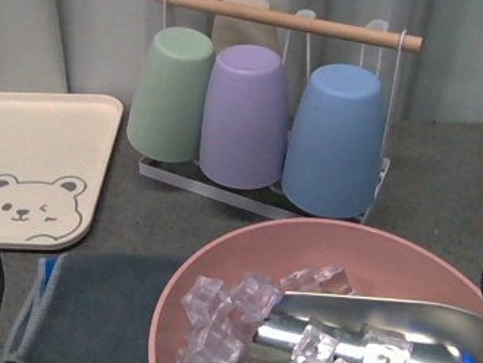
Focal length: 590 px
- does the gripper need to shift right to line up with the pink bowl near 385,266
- Yes.
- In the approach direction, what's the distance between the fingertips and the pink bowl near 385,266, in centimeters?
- Roughly 21.2 cm.
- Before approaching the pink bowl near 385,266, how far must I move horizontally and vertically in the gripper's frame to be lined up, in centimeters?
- 12.5 cm to the right, then 20.3 cm down.
